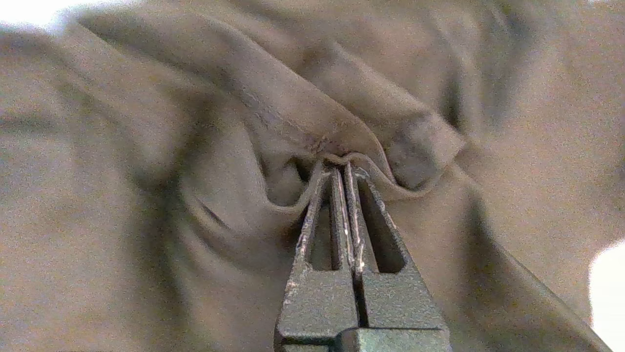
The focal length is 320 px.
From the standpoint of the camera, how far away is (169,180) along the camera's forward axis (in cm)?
12.3

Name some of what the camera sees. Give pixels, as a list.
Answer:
- shirt (146, 146)
